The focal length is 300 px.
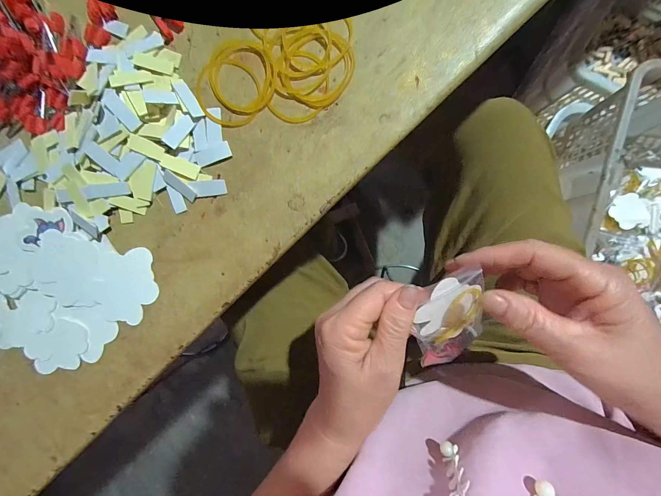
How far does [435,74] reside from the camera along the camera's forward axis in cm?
19.8

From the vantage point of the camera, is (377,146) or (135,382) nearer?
(377,146)

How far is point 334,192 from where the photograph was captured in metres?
0.212

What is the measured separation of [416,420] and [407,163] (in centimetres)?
79.3

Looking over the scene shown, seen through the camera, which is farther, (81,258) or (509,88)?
(509,88)

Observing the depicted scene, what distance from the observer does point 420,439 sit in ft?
0.797

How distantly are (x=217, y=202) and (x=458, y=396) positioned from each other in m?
0.267

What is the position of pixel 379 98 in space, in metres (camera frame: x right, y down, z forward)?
(0.034, -0.103, 0.204)

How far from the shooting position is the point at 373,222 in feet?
3.146

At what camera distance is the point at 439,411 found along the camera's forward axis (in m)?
0.261

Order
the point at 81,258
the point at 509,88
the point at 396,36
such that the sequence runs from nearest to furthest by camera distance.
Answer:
the point at 396,36 → the point at 81,258 → the point at 509,88

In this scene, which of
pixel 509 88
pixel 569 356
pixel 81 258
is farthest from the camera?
pixel 509 88

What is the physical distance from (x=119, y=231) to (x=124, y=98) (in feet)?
0.329

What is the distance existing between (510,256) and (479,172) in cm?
17.4

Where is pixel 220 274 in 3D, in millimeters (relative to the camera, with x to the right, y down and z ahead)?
(-84, 20, 226)

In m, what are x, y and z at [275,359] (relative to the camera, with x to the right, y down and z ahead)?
(-0.061, 0.124, 0.329)

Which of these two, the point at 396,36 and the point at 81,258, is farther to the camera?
the point at 81,258

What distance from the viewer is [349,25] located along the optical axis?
0.667 feet

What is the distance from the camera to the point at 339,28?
204 millimetres

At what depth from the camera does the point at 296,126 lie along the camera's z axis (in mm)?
212

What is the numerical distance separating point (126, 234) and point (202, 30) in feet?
0.542

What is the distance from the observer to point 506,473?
0.192 metres

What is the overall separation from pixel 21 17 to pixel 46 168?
0.357 feet
